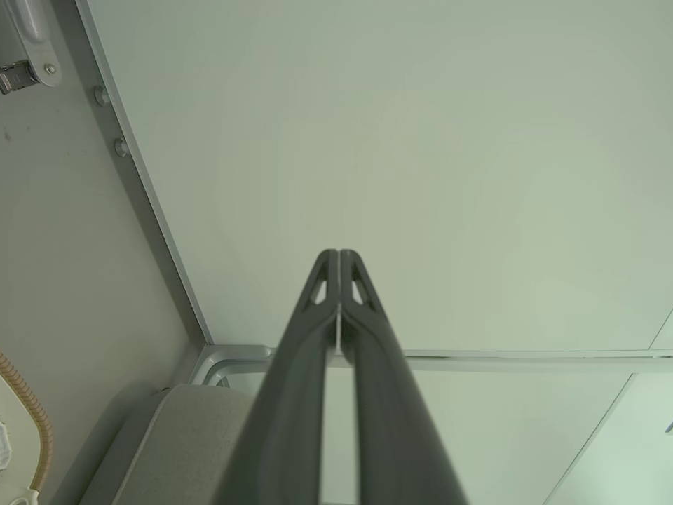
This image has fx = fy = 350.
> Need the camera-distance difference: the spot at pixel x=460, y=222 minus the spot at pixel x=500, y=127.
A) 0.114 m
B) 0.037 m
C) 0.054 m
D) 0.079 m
A)
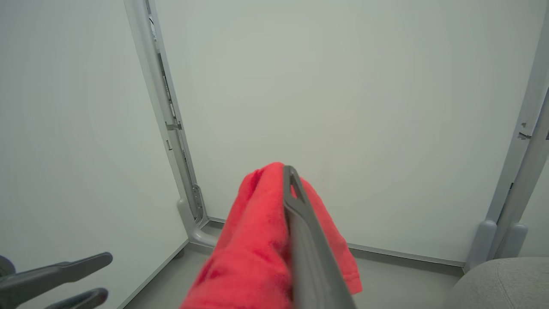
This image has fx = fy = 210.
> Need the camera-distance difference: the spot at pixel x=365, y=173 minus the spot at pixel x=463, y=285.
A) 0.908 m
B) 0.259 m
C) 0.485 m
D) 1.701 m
B)
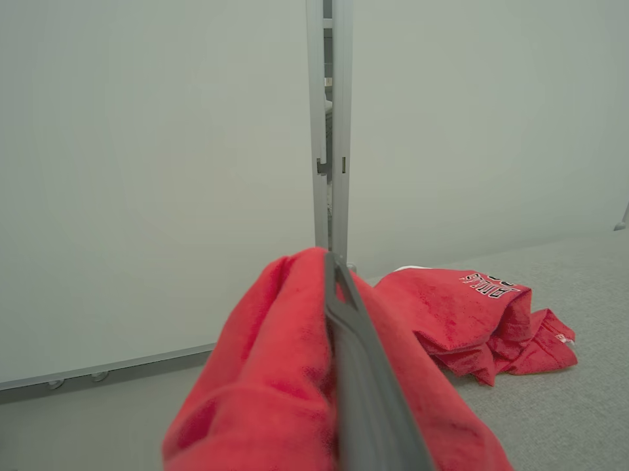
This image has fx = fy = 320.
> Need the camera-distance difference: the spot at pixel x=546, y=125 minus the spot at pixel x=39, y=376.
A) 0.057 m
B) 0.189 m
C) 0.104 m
C)
